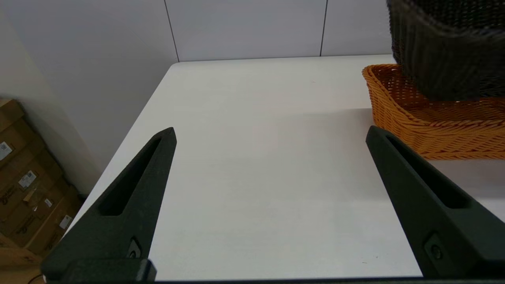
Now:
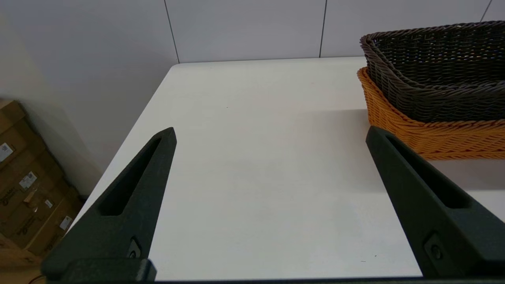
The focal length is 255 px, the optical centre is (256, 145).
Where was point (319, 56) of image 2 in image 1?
[320, 54]
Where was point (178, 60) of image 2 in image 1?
[178, 59]
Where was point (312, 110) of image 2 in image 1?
[314, 109]
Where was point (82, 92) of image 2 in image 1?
[82, 91]
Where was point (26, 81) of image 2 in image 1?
[25, 79]
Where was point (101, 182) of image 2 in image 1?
[101, 181]
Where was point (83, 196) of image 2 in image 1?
[83, 195]
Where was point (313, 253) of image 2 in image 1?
[315, 256]
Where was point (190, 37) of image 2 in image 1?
[190, 35]
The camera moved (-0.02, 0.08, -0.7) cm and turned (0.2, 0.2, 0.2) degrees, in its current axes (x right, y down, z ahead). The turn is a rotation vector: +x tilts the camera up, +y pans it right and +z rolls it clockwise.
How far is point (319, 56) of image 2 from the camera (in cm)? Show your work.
Match in image 1: (320, 54)
Lens distortion: small
With the camera's turn undone = (320, 54) rotated by (-0.2, -0.2, -0.2) degrees = (319, 55)
Disparity in y = 55 − 56 = -1 px, too small to triangulate
Estimated depth ≈ 70.4 cm
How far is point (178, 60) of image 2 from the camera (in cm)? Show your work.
Match in image 1: (178, 59)
Lens distortion: small
With the camera's turn undone = (178, 59) rotated by (-0.2, -0.2, -0.2) degrees = (177, 60)
Disparity in x = 177 − 178 = -1 px, too small to triangulate
Estimated depth ≈ 68.9 cm
